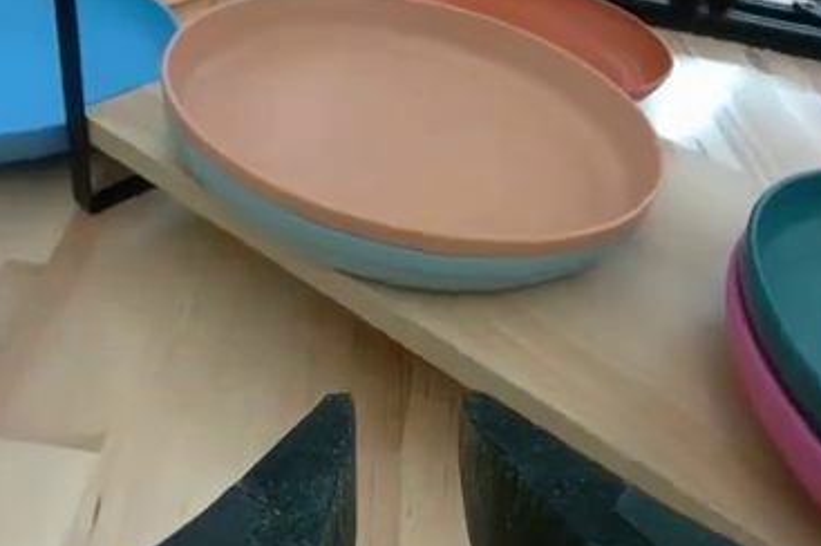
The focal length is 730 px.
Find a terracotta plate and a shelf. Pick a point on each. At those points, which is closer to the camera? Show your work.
Terracotta plate: pixel (408, 113), depth ~ 30.1 cm
Shelf: pixel (576, 368), depth ~ 20.9 cm
Compare the depths: 20.9 < 30.1
Closer to the camera: shelf
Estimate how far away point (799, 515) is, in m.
0.183
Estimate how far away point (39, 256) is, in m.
0.271
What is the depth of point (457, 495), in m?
0.223
